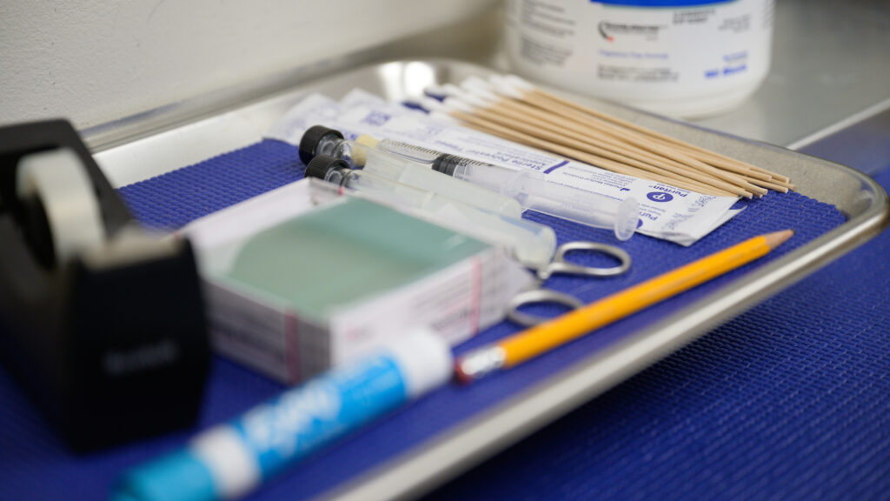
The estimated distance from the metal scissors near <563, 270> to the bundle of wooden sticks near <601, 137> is 12.2 cm.
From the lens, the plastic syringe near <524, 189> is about 53.4 cm away.
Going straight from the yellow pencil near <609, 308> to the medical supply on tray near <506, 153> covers 13.8 cm.
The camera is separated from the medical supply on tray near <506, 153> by 57.2 cm.
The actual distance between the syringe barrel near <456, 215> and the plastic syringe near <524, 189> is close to 5.3 cm.
